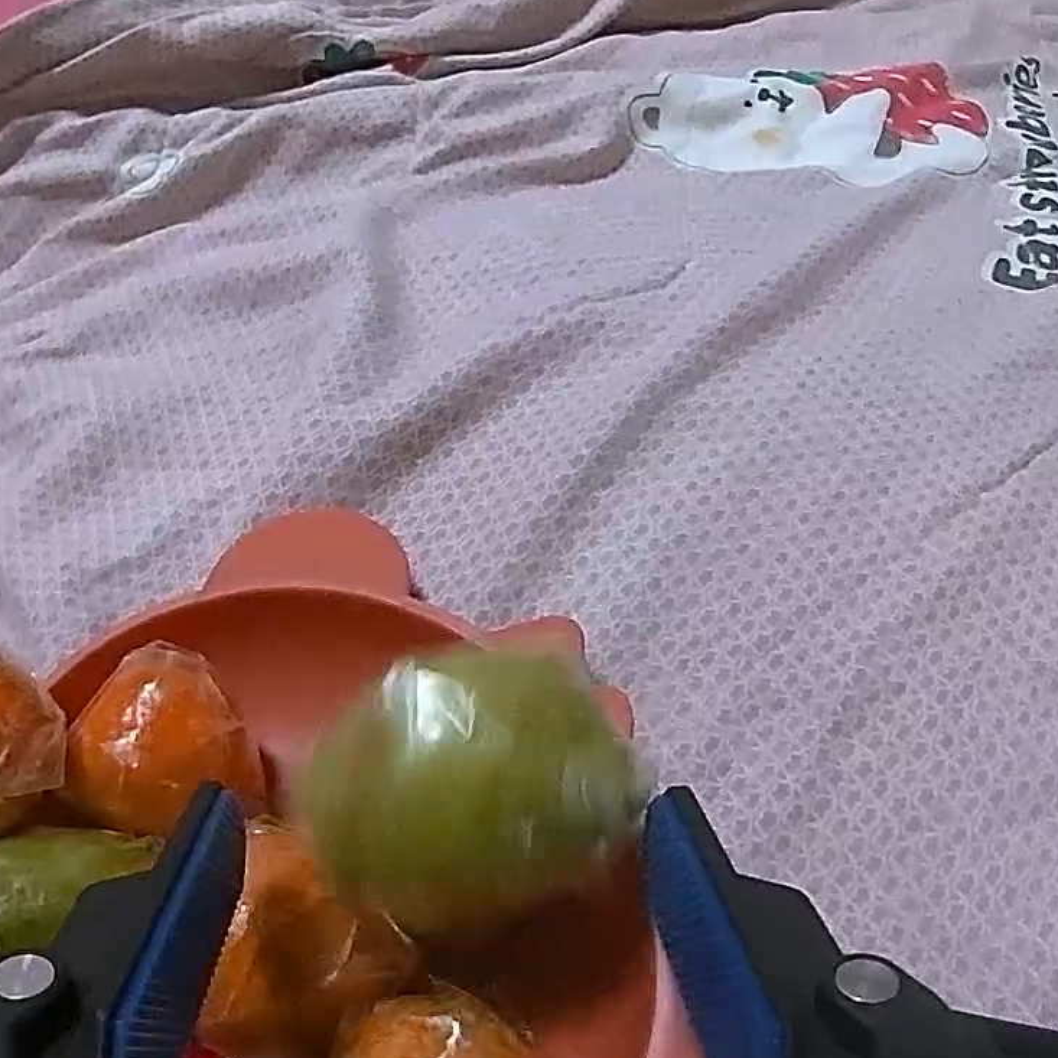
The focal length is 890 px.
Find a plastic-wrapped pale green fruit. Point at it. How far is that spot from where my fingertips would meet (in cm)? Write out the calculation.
Where the fingertips would meet: pixel (447, 830), depth: about 12.9 cm
Plastic-wrapped pale green fruit: pixel (471, 791), depth: about 9.6 cm
Ahead = object depth - fingertip depth = 9.6 - 12.9 = -3.3 cm
Right of the fingertips: about 0.2 cm
Down from the fingertips: about -1.4 cm
Total distance = sqrt(ahead^2 + right^2 + down^2) = sqrt((-3.3)^2 + 0.2^2 + (-1.4)^2) = 3.6 cm
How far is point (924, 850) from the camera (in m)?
0.134
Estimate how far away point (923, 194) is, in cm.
25.6
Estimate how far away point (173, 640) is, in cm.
19.3
